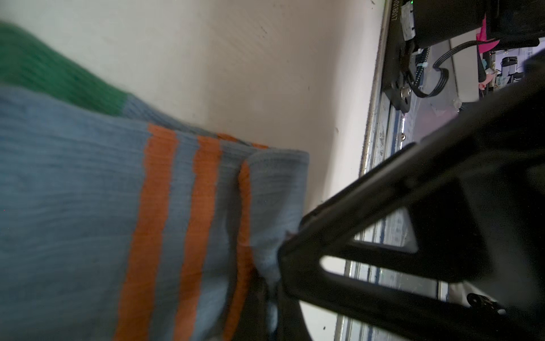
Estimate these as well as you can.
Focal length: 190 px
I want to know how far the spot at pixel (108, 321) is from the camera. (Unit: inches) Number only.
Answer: 2.6
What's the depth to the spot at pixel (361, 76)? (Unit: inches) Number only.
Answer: 7.2
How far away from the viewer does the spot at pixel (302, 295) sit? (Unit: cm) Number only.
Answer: 6.6
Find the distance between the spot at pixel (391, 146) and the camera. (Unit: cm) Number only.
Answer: 23.2
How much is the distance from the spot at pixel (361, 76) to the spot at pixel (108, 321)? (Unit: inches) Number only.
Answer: 9.0
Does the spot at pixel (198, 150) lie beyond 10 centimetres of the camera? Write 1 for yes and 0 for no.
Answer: 0
